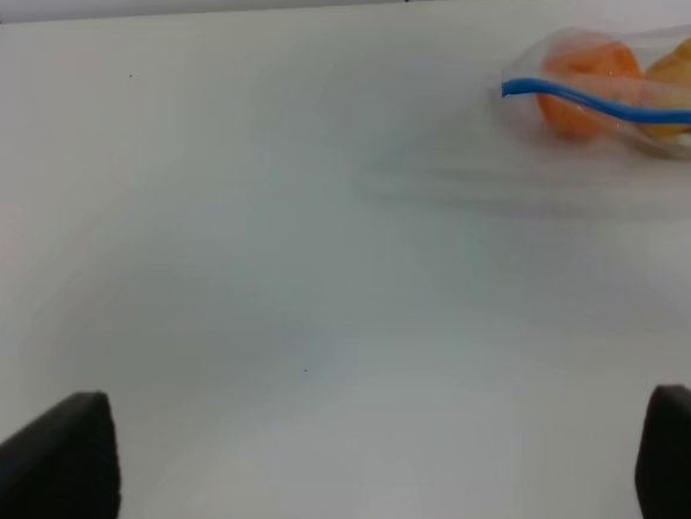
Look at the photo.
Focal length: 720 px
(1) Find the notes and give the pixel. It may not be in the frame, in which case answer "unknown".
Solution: unknown
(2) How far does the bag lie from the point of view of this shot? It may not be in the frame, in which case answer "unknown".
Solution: 434 mm
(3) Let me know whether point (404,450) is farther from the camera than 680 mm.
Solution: no
